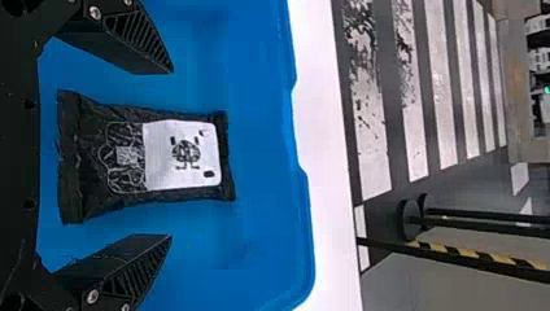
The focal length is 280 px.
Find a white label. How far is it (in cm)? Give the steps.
Location: (180, 141)
Opposite edges: (180, 121), (184, 187)
Apparent size = √((184 − 180)² + (187 − 121)²) = 66 px
True size ≈ 6.1 cm
Depth = focal length × true size ÷ apparent size = 280 × 6.1 ÷ 66 = 25.9 cm
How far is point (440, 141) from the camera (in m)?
2.803
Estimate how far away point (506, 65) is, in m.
5.304
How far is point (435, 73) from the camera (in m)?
2.808
